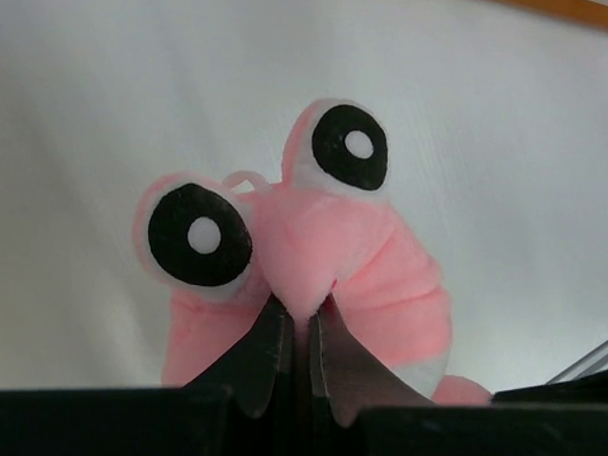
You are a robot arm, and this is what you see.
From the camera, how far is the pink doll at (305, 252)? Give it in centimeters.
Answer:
About 13.5 cm.
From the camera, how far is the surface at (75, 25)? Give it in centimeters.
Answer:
About 31.6 cm.
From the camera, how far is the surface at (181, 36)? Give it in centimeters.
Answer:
About 34.2 cm.
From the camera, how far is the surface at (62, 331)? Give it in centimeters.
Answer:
About 32.7 cm.
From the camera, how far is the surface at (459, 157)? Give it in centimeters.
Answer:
About 44.2 cm.
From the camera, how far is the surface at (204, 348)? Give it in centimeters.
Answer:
About 14.5 cm.
